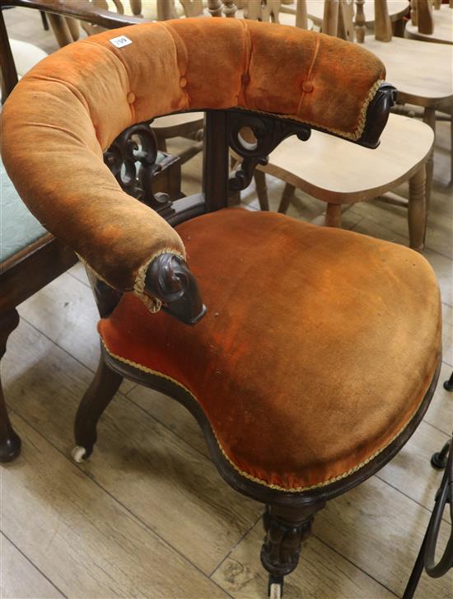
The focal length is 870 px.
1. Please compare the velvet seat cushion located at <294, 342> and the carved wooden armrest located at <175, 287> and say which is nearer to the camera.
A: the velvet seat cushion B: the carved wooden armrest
B
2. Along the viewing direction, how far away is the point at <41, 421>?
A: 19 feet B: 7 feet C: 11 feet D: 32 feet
B
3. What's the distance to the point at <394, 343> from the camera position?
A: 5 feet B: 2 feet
A
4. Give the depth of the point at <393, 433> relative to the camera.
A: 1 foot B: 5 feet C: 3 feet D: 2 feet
B
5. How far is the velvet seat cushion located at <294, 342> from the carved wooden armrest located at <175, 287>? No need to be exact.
1 foot
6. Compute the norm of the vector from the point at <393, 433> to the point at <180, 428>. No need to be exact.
2 feet
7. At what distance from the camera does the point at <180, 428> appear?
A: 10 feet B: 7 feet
B
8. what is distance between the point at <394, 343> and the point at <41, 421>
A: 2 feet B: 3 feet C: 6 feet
B
